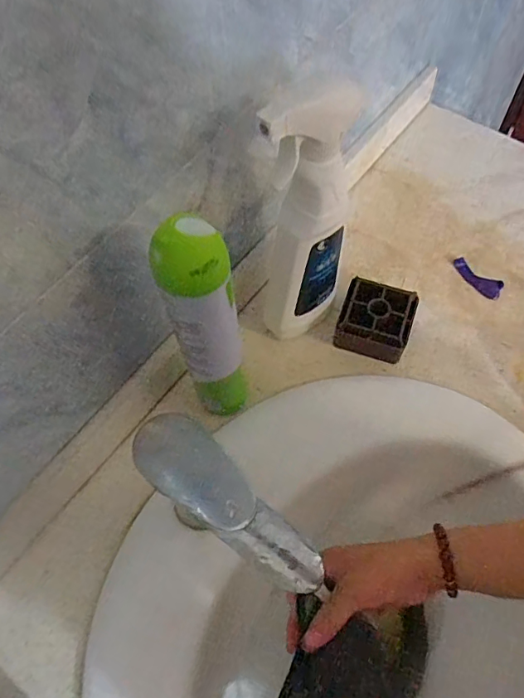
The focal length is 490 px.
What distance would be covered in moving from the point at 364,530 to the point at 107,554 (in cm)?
26.3

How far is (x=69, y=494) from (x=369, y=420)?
309 millimetres

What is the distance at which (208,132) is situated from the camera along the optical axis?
41.1 centimetres

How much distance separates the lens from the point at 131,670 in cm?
38.6

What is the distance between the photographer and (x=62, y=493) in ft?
1.531

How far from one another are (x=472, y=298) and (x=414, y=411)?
0.178m

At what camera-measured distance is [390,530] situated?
0.511m

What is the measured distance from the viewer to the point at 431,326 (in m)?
0.572

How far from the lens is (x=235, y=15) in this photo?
0.375 meters

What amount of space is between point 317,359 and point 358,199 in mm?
272

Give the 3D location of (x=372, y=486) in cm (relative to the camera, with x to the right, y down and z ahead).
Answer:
(12.1, 15.0, 51.8)

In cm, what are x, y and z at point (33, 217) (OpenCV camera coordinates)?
(-13.4, -7.6, 31.1)

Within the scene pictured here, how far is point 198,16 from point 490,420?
43.5cm

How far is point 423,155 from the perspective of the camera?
0.744 m

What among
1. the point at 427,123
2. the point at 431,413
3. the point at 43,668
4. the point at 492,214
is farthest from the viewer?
the point at 427,123

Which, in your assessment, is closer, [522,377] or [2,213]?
[2,213]

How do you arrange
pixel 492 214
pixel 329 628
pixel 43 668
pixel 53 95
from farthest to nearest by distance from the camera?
pixel 492 214, pixel 43 668, pixel 329 628, pixel 53 95

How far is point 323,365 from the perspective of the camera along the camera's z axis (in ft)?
1.804

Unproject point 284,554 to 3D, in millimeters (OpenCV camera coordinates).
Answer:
(16, 145, 336)

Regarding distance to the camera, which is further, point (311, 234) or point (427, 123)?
point (427, 123)

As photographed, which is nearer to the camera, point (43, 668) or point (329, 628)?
point (329, 628)

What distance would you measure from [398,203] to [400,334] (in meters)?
0.247

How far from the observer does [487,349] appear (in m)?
0.556
